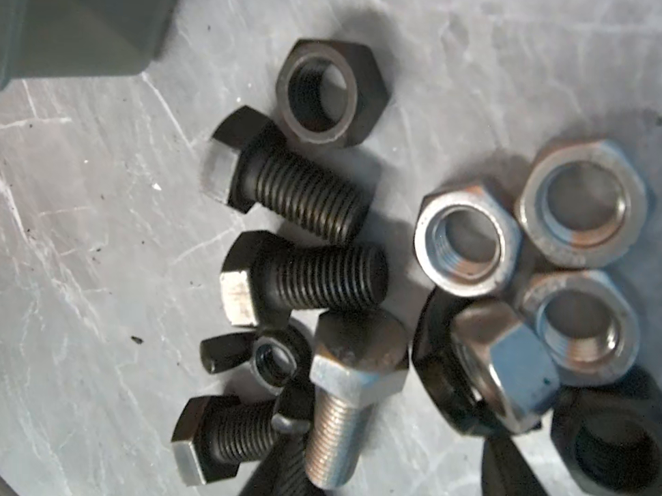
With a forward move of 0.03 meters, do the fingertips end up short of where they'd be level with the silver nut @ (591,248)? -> Nope.
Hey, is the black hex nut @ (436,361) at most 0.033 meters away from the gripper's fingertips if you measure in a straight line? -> Yep.
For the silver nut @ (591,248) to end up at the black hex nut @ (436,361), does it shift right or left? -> Left.
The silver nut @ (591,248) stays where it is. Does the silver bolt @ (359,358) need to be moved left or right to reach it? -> Right.
